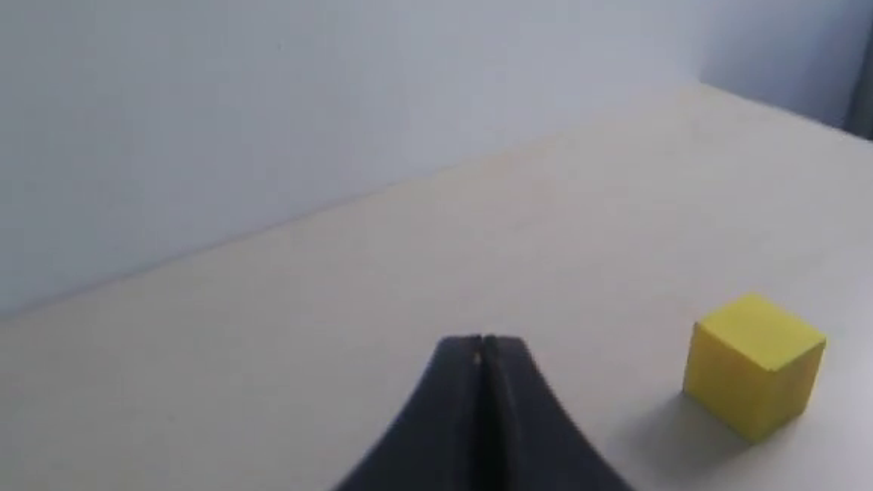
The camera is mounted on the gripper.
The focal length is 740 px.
Input: What does the cube at <752, 355> measure across?
Output: 9.0 cm
Input: How far from the camera would you say the cube at <752, 355> is?
Output: 46.3 cm
